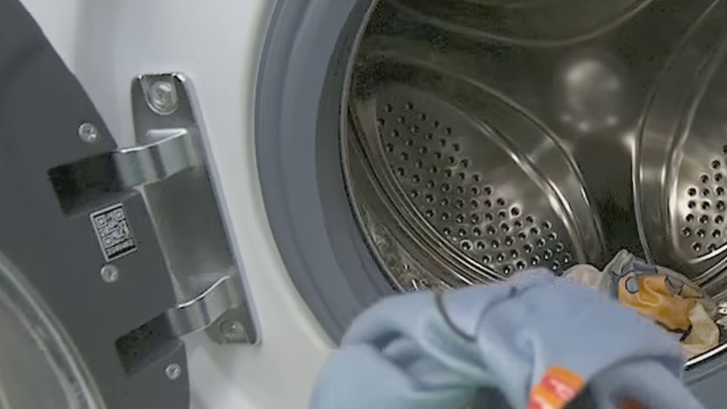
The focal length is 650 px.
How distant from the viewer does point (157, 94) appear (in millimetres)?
327

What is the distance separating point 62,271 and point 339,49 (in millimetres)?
140

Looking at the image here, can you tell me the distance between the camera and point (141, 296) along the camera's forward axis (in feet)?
1.020

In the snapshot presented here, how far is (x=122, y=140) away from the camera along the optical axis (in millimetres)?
337

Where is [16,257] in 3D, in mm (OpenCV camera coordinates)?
(-116, 19, 261)

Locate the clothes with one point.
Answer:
(393, 396)

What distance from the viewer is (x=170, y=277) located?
328 mm

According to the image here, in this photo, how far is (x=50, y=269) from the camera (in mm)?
273

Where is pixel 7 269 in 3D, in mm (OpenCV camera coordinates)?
(-83, 16, 183)

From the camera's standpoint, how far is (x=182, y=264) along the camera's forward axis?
1.125ft

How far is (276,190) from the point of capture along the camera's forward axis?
1.094 feet

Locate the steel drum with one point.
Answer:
[606,91]

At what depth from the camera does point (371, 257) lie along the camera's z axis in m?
0.378

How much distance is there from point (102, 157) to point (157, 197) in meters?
0.031
